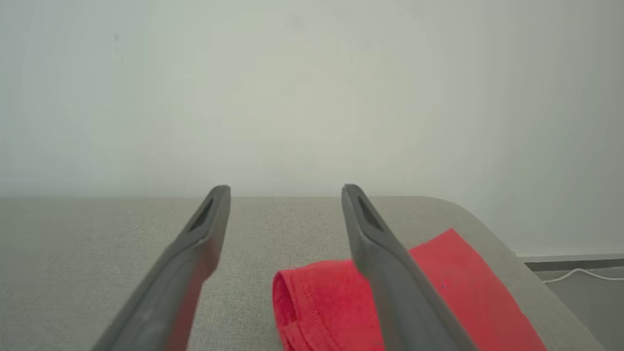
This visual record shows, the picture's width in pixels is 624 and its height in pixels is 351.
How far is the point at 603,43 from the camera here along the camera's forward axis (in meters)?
0.548

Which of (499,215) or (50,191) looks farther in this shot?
(499,215)

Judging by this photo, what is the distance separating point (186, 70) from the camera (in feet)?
1.615

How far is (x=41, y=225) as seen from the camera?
352 millimetres

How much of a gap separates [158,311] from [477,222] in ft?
1.617

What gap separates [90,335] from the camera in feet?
0.770

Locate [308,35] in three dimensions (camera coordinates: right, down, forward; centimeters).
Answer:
(-0.5, -24.8, 48.8)

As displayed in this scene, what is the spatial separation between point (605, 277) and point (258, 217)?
3.386 feet

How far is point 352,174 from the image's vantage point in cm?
63.4

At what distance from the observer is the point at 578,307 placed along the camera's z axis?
28.17 inches

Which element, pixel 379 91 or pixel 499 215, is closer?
pixel 379 91

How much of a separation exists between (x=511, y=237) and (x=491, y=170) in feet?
0.804

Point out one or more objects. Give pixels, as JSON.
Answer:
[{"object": "garment", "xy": [318, 301]}]

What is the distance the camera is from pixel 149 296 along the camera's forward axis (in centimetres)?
6.2

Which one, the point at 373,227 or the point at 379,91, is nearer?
the point at 373,227

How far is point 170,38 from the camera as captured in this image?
18.24 inches

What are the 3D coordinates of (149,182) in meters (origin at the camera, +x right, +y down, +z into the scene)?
(-0.355, 0.016, 0.594)

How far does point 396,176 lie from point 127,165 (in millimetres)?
587
